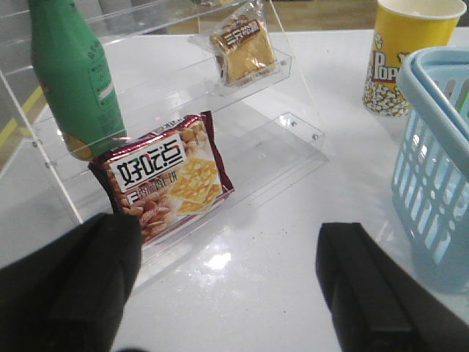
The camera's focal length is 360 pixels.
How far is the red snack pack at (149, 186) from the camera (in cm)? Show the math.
Physical size ≈ 13.9 cm
Endpoints: (111, 205), (219, 153)
Size in pixels = √((219 - 111)² + (205 - 153)²) = 120 px
Depth = focal length × physical size / size in pixels = 360 × 13.9 / 120 = 41.7 cm
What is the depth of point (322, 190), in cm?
49.5
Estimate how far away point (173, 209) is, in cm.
41.6
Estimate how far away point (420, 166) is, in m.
0.383
